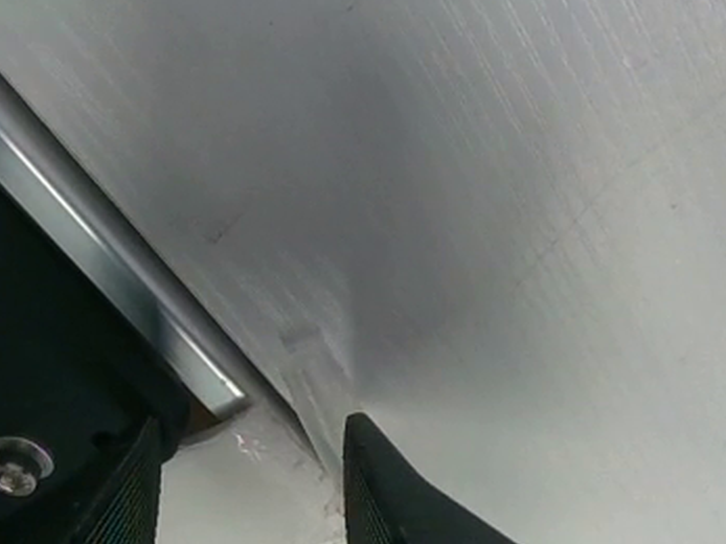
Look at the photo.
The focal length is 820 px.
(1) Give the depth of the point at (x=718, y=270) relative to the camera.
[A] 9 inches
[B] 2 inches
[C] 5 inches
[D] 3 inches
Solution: [C] 5 inches
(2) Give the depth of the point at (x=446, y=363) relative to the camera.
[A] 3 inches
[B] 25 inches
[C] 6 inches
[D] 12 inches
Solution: [C] 6 inches
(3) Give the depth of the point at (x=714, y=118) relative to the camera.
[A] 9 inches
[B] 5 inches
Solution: [B] 5 inches
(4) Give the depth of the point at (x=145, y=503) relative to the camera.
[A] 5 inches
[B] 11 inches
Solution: [A] 5 inches
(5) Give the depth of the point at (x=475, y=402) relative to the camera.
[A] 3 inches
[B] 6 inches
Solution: [B] 6 inches
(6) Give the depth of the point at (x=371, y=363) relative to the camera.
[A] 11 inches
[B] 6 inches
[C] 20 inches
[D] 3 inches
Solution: [B] 6 inches
